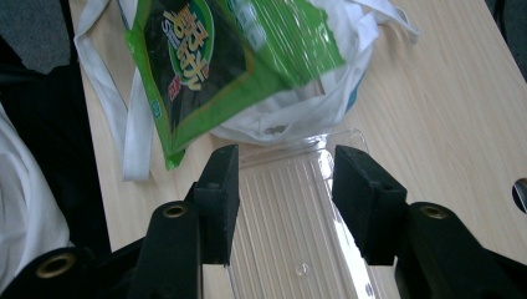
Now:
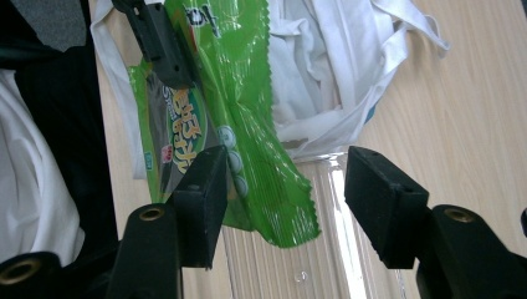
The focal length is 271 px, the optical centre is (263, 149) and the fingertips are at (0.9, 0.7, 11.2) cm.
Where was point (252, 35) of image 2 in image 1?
out of view
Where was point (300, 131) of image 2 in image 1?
[285, 116]
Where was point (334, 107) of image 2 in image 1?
[317, 95]
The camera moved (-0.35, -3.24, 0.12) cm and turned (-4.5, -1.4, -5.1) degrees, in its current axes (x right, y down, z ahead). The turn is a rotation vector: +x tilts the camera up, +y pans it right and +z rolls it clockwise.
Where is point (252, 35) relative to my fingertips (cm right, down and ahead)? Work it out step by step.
Match in image 1: out of view, so can't triangulate
Estimated depth ≈ 10.3 cm
Right of the camera = (x - centre x) · depth / focal length = (252 - 263) · 10.3 / 271 = -0.4 cm
Down from the camera = (y - centre y) · depth / focal length = (35 - 149) · 10.3 / 271 = -4.3 cm
Offset = (right, down, depth) - fingertips = (-0.4, -4.3, 10.3) - (0.9, 0.7, 11.2) = (-1.3, -5.0, -0.9) cm
Between the fingers? no
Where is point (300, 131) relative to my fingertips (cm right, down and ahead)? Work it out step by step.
Match in image 1: (285, 116)
Lens distortion: small
Without the rotation = (285, 116) rotated by (4.5, 1.4, 5.1) degrees = (296, 96)
Disparity in y = 96 - 131 = -35 px
Pixels from centre = 96 - 149 = -53 px
Depth = (focal length · move down - pixels from centre · move ahead) / disparity = (271 · (-3.24) - (-53) · 0.12) / (-35) = (-878.04 - (-6.36)) / (-35) = -871.68 / (-35) = 24.9 cm
Right of the camera = (x - centre x) · depth / focal length = (300 - 263) · 24.9 / 271 = 3.4 cm
Down from the camera = (y - centre y) · depth / focal length = (131 - 149) · 24.9 / 271 = -1.7 cm
Offset = (right, down, depth) - fingertips = (3.4, -1.7, 24.9) - (0.9, 0.7, 11.2) = (2.5, -2.4, 13.7) cm
Between the fingers? no
